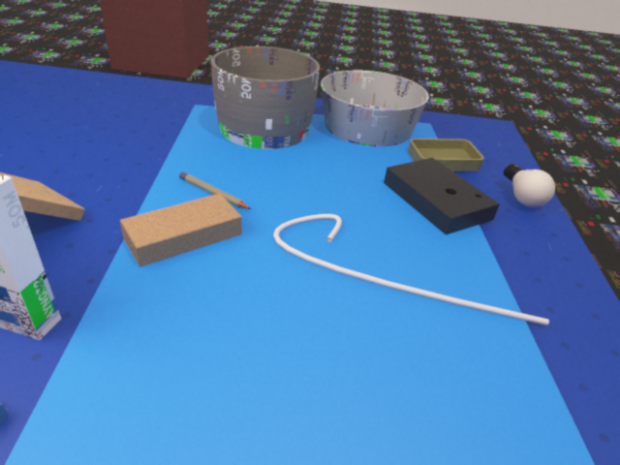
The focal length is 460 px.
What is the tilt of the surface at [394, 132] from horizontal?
roughly 77 degrees

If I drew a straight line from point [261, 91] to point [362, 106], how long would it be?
roughly 19.9 cm

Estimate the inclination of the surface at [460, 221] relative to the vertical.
roughly 1 degree

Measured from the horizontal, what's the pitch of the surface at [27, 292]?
roughly 90 degrees

